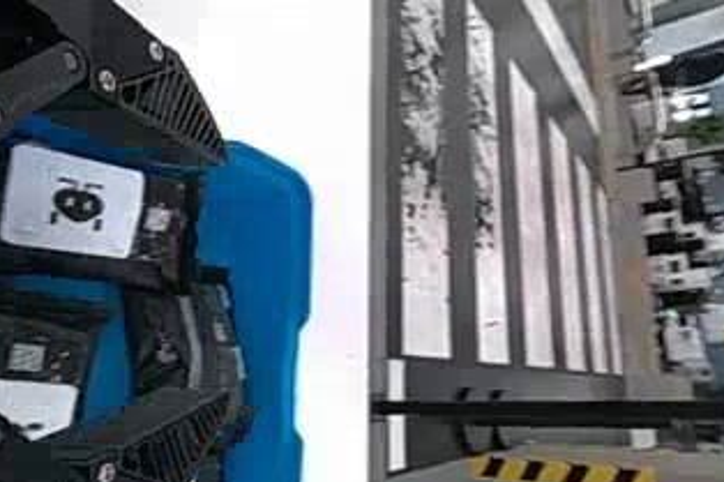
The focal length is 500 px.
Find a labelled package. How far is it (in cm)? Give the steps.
Position in the image: (91, 220)
Opposite edges: (85, 275), (97, 163)
Size in the image = sqrt((97 - 85)^2 + (275 - 163)^2) = 113 px
Real size ≈ 6.7 cm
Depth = focal length * real size / size in the image = 500 * 6.7 / 113 = 29.6 cm
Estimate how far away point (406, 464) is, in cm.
197.3
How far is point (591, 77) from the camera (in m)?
6.398
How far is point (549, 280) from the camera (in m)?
3.961
